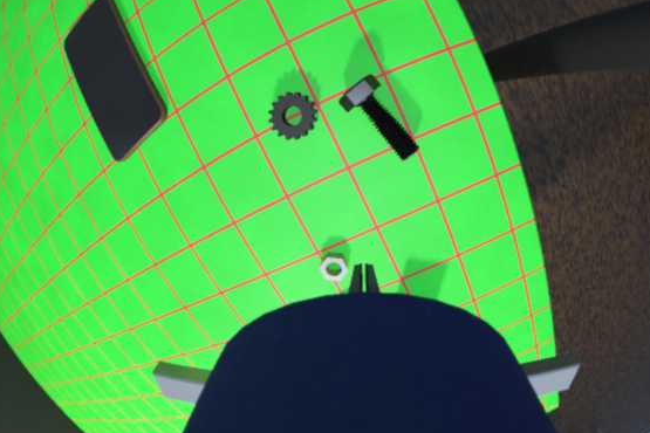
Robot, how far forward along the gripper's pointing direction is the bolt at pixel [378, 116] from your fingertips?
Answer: 82 millimeters
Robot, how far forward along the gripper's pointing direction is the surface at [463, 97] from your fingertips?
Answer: 99 millimeters
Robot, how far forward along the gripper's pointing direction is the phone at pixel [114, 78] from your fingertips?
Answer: 90 millimeters
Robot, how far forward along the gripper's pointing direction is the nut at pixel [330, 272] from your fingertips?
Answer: 96 millimeters
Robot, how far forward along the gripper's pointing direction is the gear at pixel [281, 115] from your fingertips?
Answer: 88 millimeters
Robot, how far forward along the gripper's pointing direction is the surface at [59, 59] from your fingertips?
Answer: 98 millimeters
